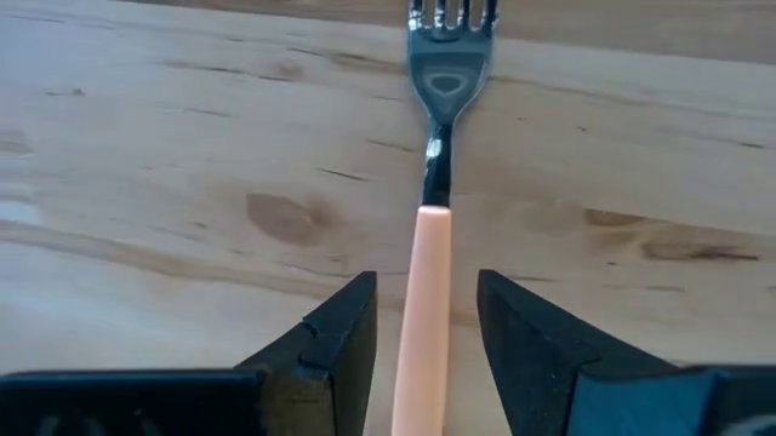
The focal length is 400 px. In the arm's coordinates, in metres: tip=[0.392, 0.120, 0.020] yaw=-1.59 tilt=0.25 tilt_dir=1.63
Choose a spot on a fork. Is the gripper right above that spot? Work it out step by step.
Fork: at (427, 279)
Spot straight below the gripper: (443, 249)
Gap right in the picture ≈ -0.005 m
Gap up in the picture ≈ -0.012 m
Picture right, in the arm's axes = (cos(yaw), sin(yaw)) = (cos(-1.59), sin(-1.59)) = (-0.019, -1.000)
Picture up, in the arm's axes = (-sin(yaw), cos(yaw)) = (1.000, -0.019)
Move = gap right · picture right + gap up · picture up = -0.005 · (-0.019, -1.000) + (-0.012) · (1.000, -0.019) = (-0.012, 0.005) m
Goal = tip + move = (0.392, 0.120) + (-0.012, 0.005) = (0.380, 0.125) m
Distance to move = √((-0.012)² + 0.005²) = 0.013 m
Lined up (within 0.02 m)? 0.013 < 0.02, so yes
